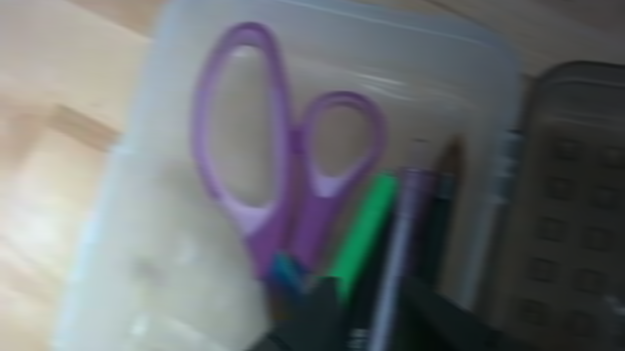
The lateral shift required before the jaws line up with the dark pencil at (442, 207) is 3.3 cm to the right.
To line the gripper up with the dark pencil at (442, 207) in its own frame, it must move 0.1 cm up.
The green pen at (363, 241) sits 6.5 cm from the gripper's fingertips.
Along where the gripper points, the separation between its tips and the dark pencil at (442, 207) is 7.2 cm.
